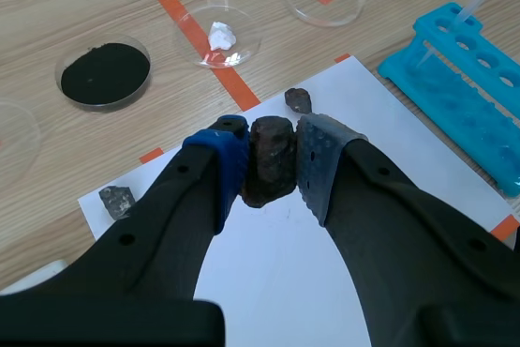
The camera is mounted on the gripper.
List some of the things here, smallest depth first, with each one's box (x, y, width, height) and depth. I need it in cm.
- black powder: [61, 43, 90, 62]; 34.5 cm
- clear petri dish: [55, 34, 97, 79]; 34.6 cm
- white chunk: [209, 22, 27, 29]; 36.3 cm
- clear petri dish: [174, 0, 88, 68]; 38.2 cm

